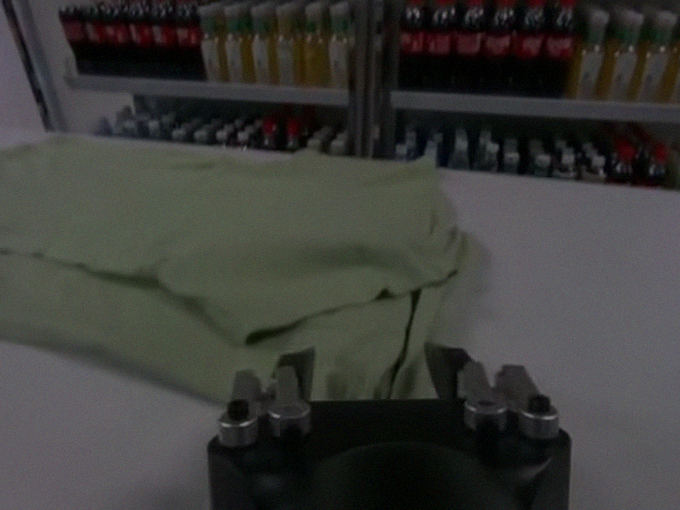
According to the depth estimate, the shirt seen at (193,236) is 40 cm from the camera.
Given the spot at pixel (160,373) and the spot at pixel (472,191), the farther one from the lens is the spot at pixel (472,191).
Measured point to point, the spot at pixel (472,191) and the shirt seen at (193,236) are 28 cm apart.
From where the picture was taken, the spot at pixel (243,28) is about 124 cm away.
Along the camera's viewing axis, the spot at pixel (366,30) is 106 cm out.
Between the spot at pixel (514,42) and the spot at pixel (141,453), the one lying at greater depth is the spot at pixel (514,42).
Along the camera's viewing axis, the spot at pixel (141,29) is 129 cm out.
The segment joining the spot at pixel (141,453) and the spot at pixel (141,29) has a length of 136 cm.
